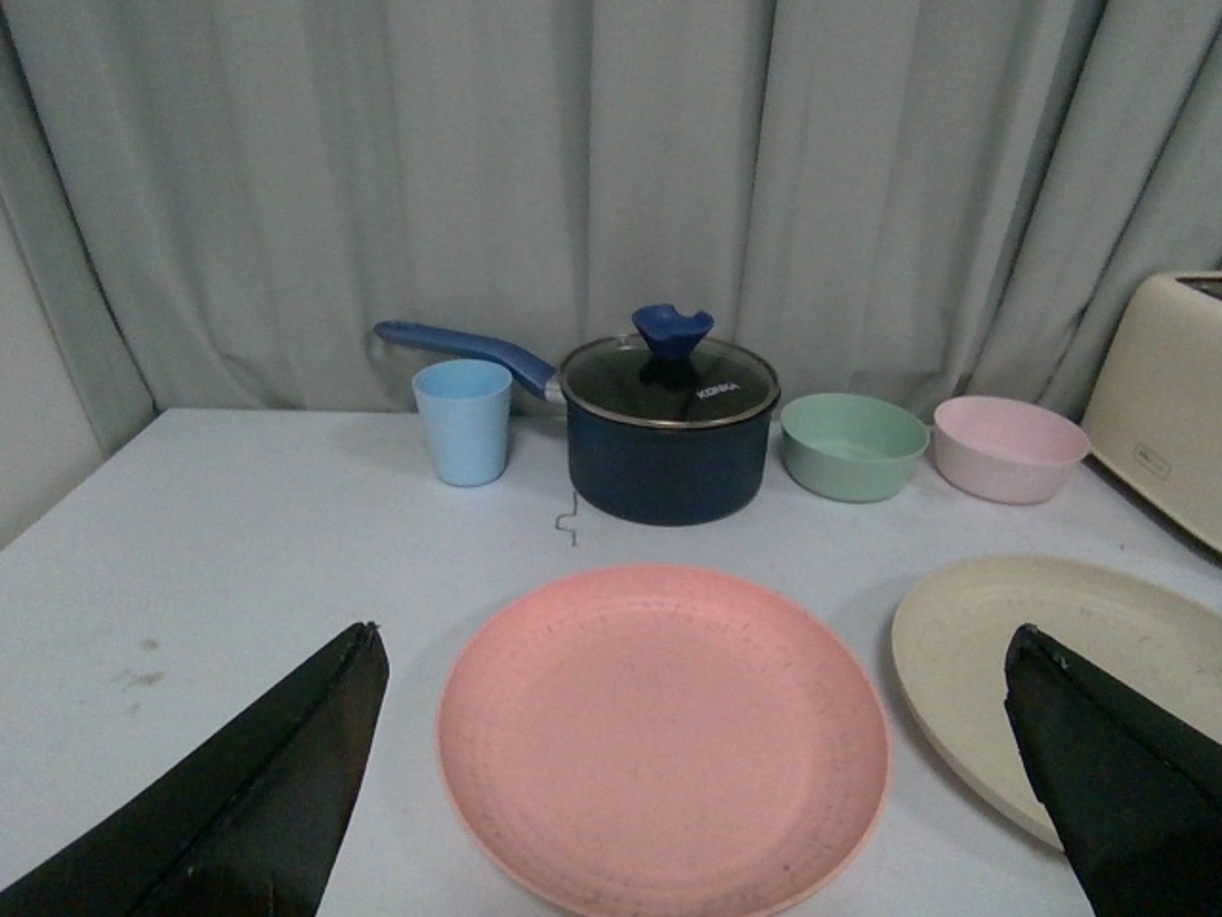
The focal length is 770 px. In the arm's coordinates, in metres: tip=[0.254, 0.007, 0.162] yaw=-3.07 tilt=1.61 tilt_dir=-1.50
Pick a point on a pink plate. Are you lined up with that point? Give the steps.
Pink plate: pixel (667, 734)
Where the gripper would land if lowered vertically: below the image
Offset right in the image ≈ 0.032 m
Offset up in the image ≈ 0.217 m
Image right, in the arm's axes = (cos(yaw), sin(yaw)) = (cos(-3.07), sin(-3.07)) = (-0.997, -0.072)
Image up, in the arm's axes = (-sin(yaw), cos(yaw)) = (0.072, -0.997)
Move = offset right × image right + offset up × image up = 0.032 × (-0.997, -0.072) + 0.217 × (0.072, -0.997) = (-0.016, -0.219) m
Target = tip + move = (0.254, 0.007) + (-0.016, -0.219) = (0.238, -0.212) m
Distance to move = √((-0.016)² + (-0.219)²) = 0.220 m
Lined up (within 0.02 m)? 0.220 ≥ 0.02, so no
